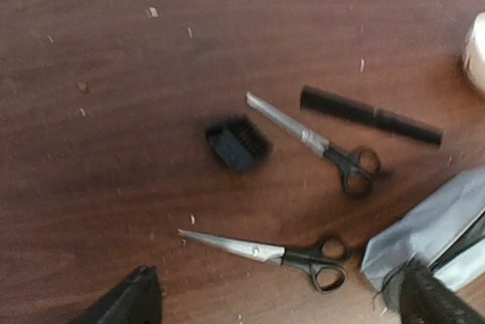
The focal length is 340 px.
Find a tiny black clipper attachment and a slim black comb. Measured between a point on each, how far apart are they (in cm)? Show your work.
Tiny black clipper attachment: at (237, 143), depth: about 30.4 cm
Slim black comb: at (370, 116), depth: about 35.2 cm
Offset across the image: about 13.7 cm
Depth offset = 35.2 - 30.4 = 4.8 cm
Straight-line distance = sqrt(offset across the image^2 + depth offset^2) = sqrt(13.7^2 + 4.8^2) = 14.5 cm
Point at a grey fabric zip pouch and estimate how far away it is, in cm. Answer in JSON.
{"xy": [450, 225], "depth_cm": 21.4}
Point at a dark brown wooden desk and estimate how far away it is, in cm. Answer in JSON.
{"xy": [99, 64], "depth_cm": 32.1}
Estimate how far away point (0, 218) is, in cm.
23.3
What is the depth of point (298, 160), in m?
0.317
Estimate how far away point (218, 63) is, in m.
0.347
